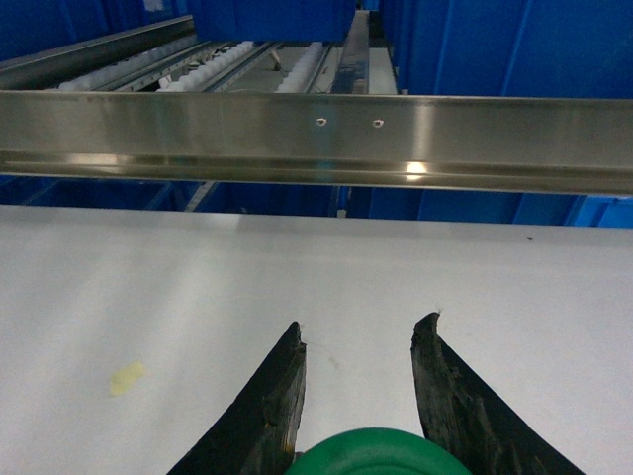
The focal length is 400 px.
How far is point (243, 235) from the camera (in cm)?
50.7
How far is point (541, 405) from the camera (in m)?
0.339
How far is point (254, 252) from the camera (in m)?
0.482
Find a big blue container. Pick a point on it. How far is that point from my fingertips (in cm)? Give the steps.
Where the fingertips would meet: at (355, 335), depth ≈ 10.1 cm
Big blue container: at (223, 20), depth ≈ 82.8 cm
Forward = object depth − fingertip depth = 82.8 − 10.1 = 72.7 cm
Right of the fingertips ≈ -21.0 cm
Down from the fingertips ≈ -49.4 cm
Total distance = √(forward² + right² + down²) = √(72.7² + (-21.0)² + (-49.4)²) = 90.4 cm
